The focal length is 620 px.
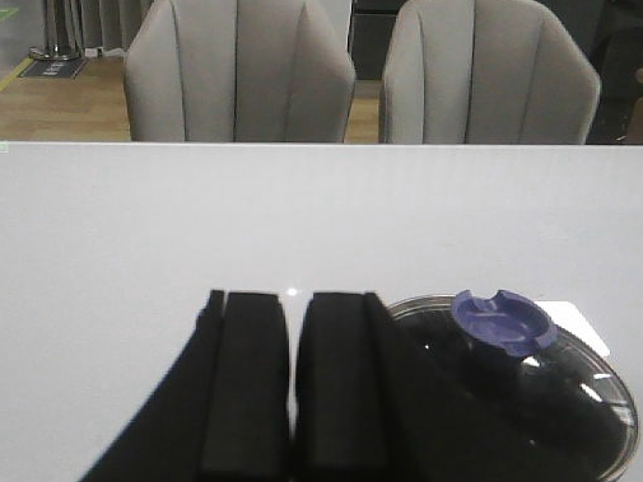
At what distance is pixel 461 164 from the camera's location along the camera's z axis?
3.010ft

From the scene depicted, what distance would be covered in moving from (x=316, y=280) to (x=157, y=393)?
1.810ft

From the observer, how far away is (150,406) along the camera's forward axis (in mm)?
83

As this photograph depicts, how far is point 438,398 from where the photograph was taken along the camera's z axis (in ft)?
0.279

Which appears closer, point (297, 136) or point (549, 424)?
point (549, 424)

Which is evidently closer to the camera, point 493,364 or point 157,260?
point 493,364

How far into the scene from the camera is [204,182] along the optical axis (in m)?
0.804

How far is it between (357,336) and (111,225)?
2.096 feet

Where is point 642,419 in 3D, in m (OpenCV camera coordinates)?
(0.249, 0.137, 0.515)

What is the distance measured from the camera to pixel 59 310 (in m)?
0.566

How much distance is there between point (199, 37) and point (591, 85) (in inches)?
32.85

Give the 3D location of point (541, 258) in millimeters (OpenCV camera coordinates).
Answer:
(243, 19, 709)

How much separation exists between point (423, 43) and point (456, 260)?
791mm

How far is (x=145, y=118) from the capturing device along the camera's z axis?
1.261 meters

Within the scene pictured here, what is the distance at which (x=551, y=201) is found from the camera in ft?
2.731

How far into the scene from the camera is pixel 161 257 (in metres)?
0.650

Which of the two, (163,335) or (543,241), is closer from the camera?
(163,335)

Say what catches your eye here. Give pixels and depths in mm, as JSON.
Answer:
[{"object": "lid", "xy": [560, 382], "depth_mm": 407}]
